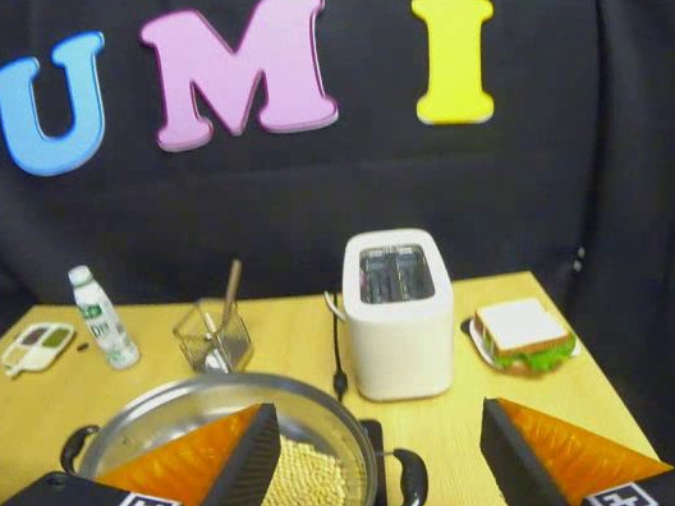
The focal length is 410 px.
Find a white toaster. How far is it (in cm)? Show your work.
Location: (395, 313)
Endpoints: (344, 319), (453, 311)
Apparent size = sqrt((453 - 344)^2 + (319 - 311)^2) = 109 px
True size ≈ 11.7 cm
Depth = focal length * true size / apparent size = 410 * 11.7 / 109 = 44.0 cm
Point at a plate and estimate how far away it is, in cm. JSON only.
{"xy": [480, 345], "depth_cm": 55.2}
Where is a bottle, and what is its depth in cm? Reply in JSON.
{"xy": [102, 318], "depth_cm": 53.2}
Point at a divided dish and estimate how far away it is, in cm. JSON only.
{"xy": [37, 346], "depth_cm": 57.8}
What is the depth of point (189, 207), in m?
0.789
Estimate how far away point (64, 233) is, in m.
0.751
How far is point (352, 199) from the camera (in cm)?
82.4
